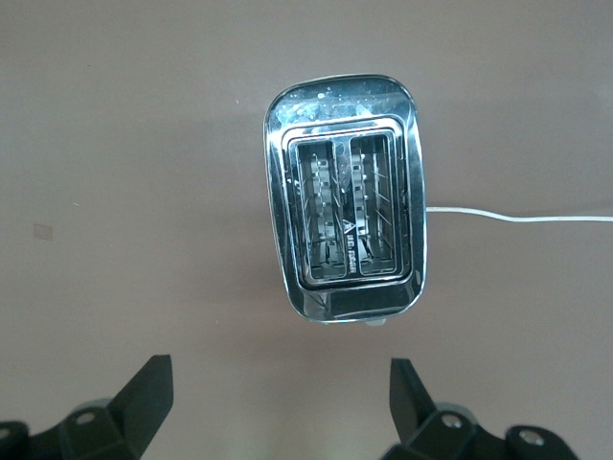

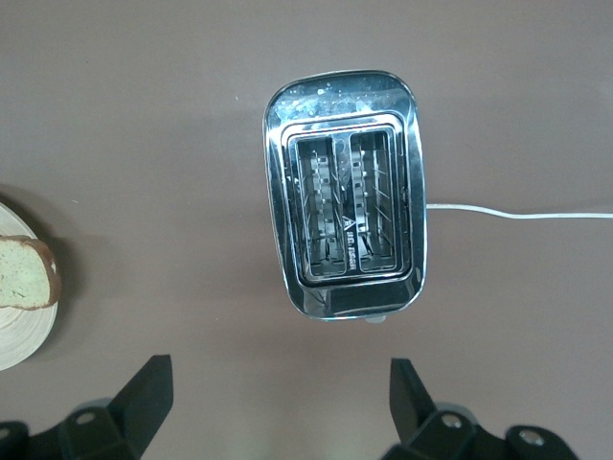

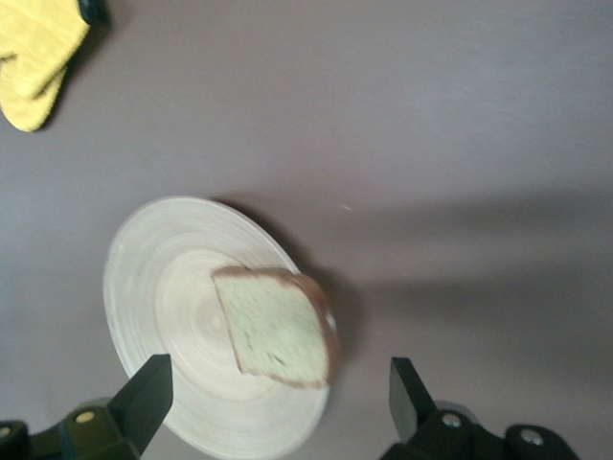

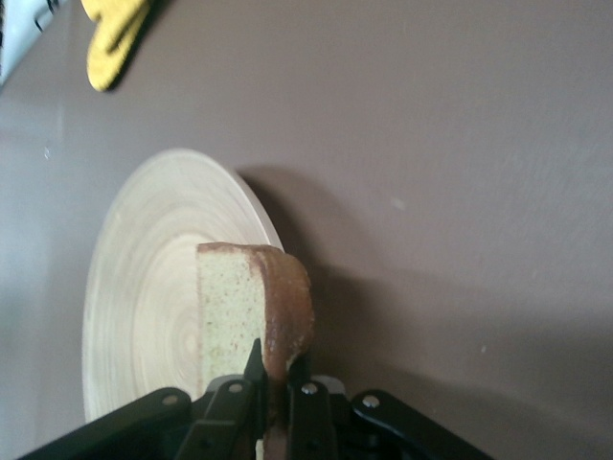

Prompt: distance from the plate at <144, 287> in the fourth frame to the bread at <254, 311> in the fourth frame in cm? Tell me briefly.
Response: Approximately 20.0 centimetres.

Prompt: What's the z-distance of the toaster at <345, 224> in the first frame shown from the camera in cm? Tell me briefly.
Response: Around 37.3 centimetres.

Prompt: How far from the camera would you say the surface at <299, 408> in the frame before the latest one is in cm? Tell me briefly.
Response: That's 37.3 centimetres.

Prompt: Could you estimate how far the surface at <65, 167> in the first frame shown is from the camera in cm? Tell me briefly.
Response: Its depth is about 55.1 centimetres.

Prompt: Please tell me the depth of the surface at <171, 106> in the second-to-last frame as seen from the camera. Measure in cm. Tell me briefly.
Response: Roughly 40.5 centimetres from the viewpoint.

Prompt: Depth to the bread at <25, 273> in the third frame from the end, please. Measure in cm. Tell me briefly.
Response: 52.9 centimetres from the camera.

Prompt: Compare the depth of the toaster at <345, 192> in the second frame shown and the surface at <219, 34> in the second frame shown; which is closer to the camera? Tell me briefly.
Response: The nearer one is the toaster at <345, 192> in the second frame shown.

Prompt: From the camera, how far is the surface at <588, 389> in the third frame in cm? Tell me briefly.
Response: It's 28.3 centimetres away.

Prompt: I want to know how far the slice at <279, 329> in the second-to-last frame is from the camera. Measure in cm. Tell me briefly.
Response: 33.3 centimetres, roughly.

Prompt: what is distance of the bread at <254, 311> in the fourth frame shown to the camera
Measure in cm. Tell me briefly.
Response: Somewhere near 18.7 centimetres.

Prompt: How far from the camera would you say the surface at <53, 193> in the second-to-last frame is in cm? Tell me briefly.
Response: Depth: 53.2 centimetres.

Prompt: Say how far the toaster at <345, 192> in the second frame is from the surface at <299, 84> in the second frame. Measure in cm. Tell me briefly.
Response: Looks like 11.1 centimetres.

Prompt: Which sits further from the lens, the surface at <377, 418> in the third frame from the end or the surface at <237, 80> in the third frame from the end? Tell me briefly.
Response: That's the surface at <377, 418> in the third frame from the end.

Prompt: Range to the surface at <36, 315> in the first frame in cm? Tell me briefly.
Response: I'd say 60.3 centimetres.

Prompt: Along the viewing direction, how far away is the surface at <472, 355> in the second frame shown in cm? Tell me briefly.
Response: The depth is 60.0 centimetres.

